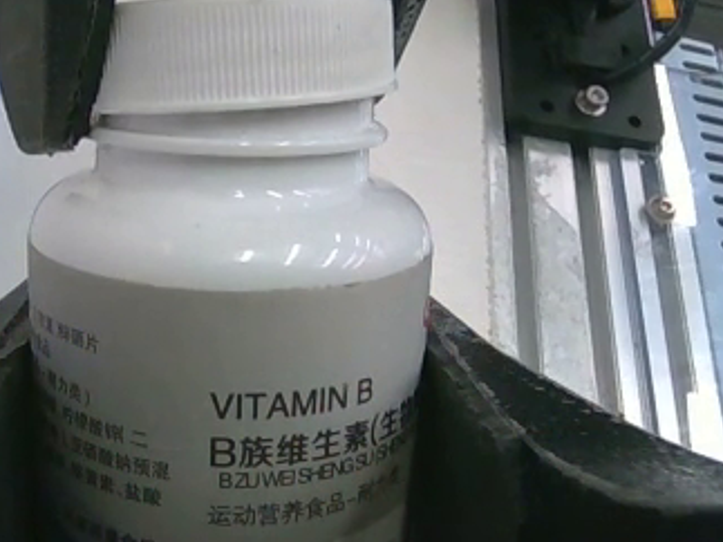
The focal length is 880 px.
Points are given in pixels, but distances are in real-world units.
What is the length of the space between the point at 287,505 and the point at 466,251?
0.26 metres

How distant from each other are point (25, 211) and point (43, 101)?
23.2 cm

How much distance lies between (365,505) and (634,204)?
0.31m

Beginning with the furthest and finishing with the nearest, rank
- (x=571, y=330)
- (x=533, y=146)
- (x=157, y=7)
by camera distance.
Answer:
(x=533, y=146), (x=571, y=330), (x=157, y=7)

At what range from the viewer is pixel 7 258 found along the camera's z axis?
297mm

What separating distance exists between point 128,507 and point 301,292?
0.100 ft

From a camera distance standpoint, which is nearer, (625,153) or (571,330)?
(571,330)

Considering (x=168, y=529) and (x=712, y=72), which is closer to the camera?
(x=168, y=529)

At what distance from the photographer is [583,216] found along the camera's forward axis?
0.38 meters

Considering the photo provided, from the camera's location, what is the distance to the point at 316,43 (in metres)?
0.09

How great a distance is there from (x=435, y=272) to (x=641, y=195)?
0.10 m

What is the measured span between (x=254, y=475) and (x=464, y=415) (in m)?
0.02

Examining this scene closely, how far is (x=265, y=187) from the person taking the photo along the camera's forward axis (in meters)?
0.09

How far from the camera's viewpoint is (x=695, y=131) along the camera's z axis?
1.353 feet

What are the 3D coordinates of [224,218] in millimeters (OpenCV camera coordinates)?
(-14, -5, 91)

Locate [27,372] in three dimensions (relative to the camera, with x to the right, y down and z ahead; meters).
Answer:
(-0.042, 0.013, 0.108)

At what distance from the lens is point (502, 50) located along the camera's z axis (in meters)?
0.40

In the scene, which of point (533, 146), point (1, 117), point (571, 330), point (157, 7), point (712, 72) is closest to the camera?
point (157, 7)

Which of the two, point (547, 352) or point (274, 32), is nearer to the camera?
point (274, 32)

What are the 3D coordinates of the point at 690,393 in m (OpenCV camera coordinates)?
(0.121, 0.044, 0.353)

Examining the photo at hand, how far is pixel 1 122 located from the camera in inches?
12.54

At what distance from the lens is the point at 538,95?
0.39m

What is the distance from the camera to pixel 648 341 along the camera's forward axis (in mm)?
358
